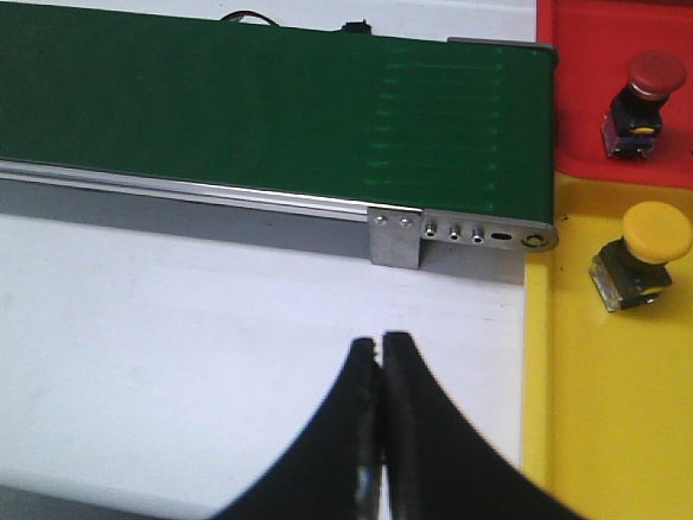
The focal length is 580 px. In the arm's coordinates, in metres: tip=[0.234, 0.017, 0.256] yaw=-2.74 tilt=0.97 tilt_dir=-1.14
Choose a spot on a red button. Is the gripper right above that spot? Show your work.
Red button: pixel (655, 71)
Going straight down, the gripper lands: below the picture
Gap right in the picture ≈ 0.172 m
Gap up in the picture ≈ 0.262 m
Picture right, in the arm's axes = (cos(yaw), sin(yaw)) = (cos(-2.74), sin(-2.74)) = (-0.920, -0.391)
Picture up, in the arm's axes = (-sin(yaw), cos(yaw)) = (0.391, -0.920)
Move = gap right × picture right + gap up × picture up = 0.172 × (-0.920, -0.391) + 0.262 × (0.391, -0.920) = (-0.056, -0.308) m
Target = tip + move = (0.234, 0.017) + (-0.056, -0.308) = (0.178, -0.291) m
Distance to move = √((-0.056)² + (-0.308)²) = 0.313 m
Lined up (within 0.02 m)? 0.313 ≥ 0.02, so no
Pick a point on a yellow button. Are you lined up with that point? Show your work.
Yellow button: pixel (657, 232)
Going straight down, the gripper lands: below the picture
Gap right in the picture ≈ 0.141 m
Gap up in the picture ≈ 0.139 m
Picture right, in the arm's axes = (cos(yaw), sin(yaw)) = (cos(-2.74), sin(-2.74)) = (-0.920, -0.391)
Picture up, in the arm's axes = (-sin(yaw), cos(yaw)) = (0.391, -0.920)
Move = gap right × picture right + gap up × picture up = 0.141 × (-0.920, -0.391) + 0.139 × (0.391, -0.920) = (-0.075, -0.183) m
Target = tip + move = (0.234, 0.017) + (-0.075, -0.183) = (0.159, -0.166) m
Distance to move = √((-0.075)² + (-0.183)²) = 0.198 m
Lined up (within 0.02 m)? 0.198 ≥ 0.02, so no
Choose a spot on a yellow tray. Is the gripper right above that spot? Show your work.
Yellow tray: pixel (642, 418)
Going straight down, the gripper lands: below the picture
Gap right in the picture ≈ 0.136 m
Gap up in the picture ≈ 0.062 m
Picture right, in the arm's axes = (cos(yaw), sin(yaw)) = (cos(-2.74), sin(-2.74)) = (-0.920, -0.391)
Picture up, in the arm's axes = (-sin(yaw), cos(yaw)) = (0.391, -0.920)
Move = gap right × picture right + gap up × picture up = 0.136 × (-0.920, -0.391) + 0.062 × (0.391, -0.920) = (-0.101, -0.110) m
Target = tip + move = (0.234, 0.017) + (-0.101, -0.110) = (0.133, -0.093) m
Distance to move = √((-0.101)² + (-0.110)²) = 0.149 m
Lined up (within 0.02 m)? 0.149 ≥ 0.02, so no
